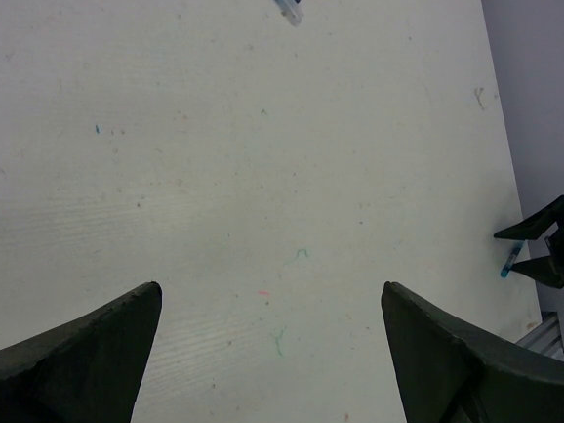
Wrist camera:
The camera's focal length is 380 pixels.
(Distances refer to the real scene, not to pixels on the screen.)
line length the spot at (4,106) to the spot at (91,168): 6.4 centimeters.
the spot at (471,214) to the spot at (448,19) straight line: 34.6 centimeters.
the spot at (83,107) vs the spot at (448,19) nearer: The spot at (83,107).
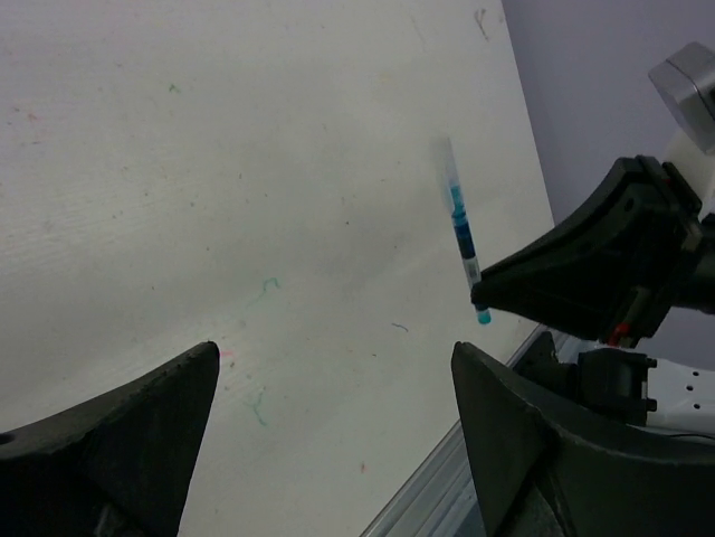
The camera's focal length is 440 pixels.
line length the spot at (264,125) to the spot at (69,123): 13.1 centimeters.
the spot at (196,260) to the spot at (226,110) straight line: 11.2 centimeters.
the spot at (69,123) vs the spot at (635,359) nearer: The spot at (69,123).
